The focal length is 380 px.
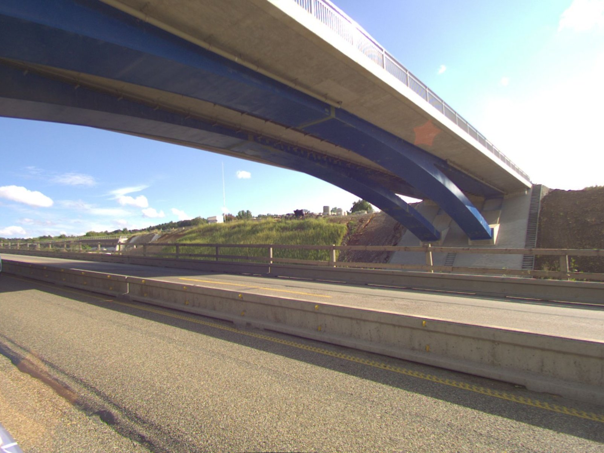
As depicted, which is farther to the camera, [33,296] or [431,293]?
[431,293]

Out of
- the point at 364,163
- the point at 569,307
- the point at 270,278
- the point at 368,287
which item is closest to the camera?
the point at 569,307

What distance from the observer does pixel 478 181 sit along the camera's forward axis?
35.5m

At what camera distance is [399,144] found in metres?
22.3

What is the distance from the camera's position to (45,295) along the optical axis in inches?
361

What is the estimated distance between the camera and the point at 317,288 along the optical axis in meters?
11.3

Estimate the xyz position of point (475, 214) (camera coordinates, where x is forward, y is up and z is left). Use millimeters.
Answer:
(34490, 1032, -15315)

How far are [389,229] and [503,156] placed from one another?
702 inches

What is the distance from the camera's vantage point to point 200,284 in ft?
37.1

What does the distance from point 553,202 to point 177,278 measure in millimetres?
42377

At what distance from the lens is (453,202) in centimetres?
3200

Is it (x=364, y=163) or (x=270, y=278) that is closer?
(x=270, y=278)

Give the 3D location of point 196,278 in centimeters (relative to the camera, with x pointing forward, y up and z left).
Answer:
(1345, -184, 382)

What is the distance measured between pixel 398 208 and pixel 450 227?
45.4 feet

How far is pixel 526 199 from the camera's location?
44.1 meters

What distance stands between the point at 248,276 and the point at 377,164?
656 inches

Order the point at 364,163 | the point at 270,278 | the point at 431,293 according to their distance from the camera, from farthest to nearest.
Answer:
the point at 364,163, the point at 270,278, the point at 431,293

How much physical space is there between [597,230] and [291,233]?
36.5 metres

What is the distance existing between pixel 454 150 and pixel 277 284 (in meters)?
19.1

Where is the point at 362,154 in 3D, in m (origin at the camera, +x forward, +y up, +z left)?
(22.42, 4.09, -3.57)

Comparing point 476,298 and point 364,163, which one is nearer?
point 476,298

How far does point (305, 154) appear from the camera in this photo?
23.6m

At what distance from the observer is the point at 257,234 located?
64.2 metres
